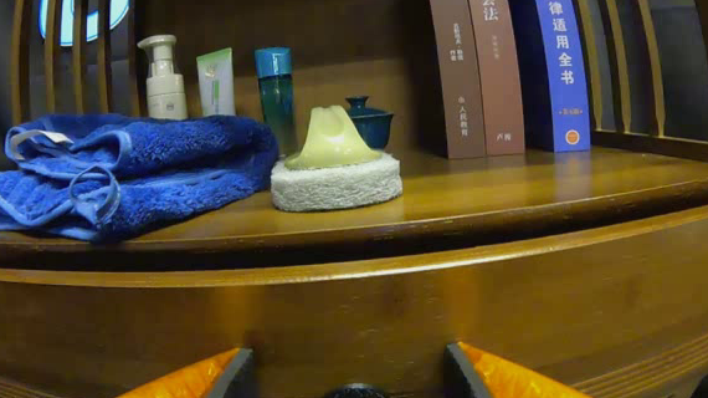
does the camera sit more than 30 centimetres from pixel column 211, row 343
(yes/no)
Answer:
No
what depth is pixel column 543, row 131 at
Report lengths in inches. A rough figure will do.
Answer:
Approximately 14 inches
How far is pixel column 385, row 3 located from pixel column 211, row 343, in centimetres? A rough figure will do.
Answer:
Approximately 49 centimetres
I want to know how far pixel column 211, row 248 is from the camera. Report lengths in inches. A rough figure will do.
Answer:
Approximately 7 inches
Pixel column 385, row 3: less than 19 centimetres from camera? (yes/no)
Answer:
No
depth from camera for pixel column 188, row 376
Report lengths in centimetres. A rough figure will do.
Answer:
Approximately 11 centimetres
